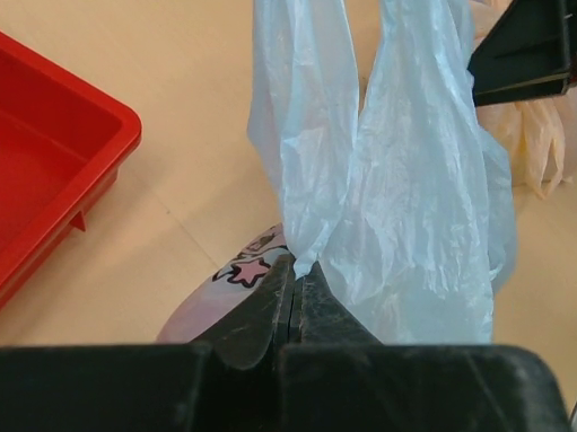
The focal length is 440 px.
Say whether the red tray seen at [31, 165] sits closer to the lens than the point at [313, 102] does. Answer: no
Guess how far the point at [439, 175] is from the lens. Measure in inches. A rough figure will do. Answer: 6in
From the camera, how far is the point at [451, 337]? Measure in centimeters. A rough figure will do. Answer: 15cm
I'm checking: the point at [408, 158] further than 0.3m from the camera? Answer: no
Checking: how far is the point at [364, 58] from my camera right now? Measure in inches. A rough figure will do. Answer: 22in
